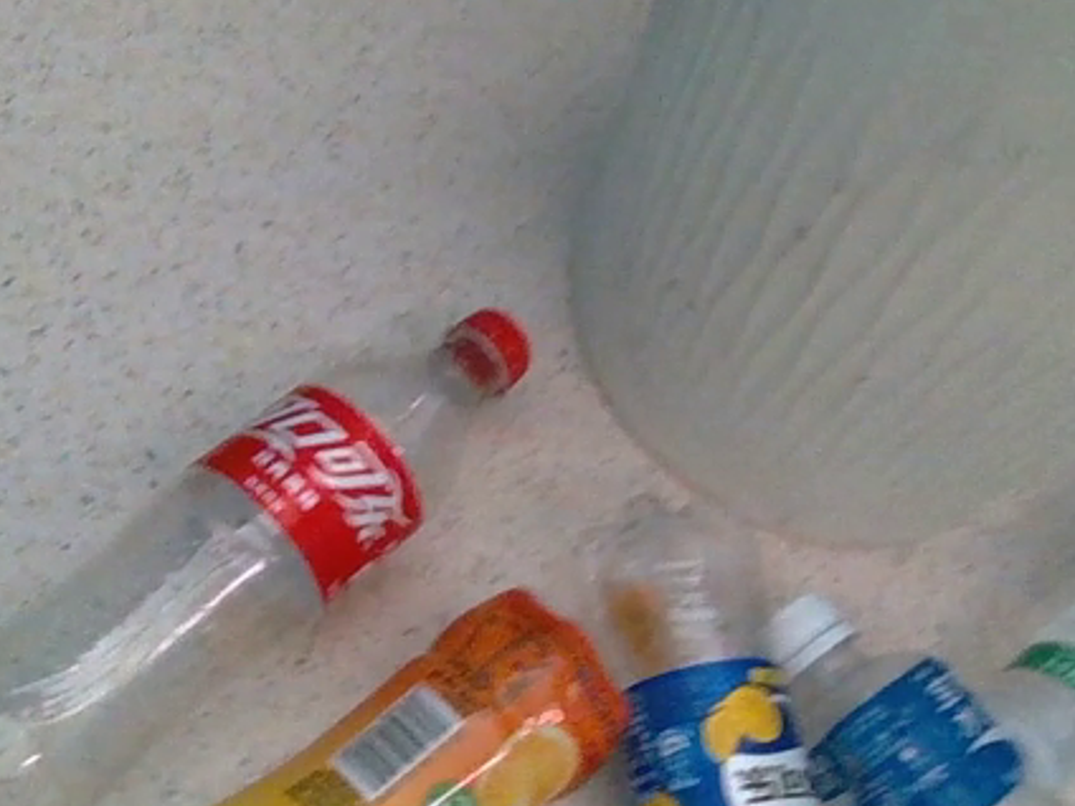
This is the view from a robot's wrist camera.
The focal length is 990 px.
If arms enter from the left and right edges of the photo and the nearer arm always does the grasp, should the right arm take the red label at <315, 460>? no
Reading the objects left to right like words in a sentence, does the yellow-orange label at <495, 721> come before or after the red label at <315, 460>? after
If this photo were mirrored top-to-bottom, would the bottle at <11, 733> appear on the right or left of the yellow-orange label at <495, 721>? left
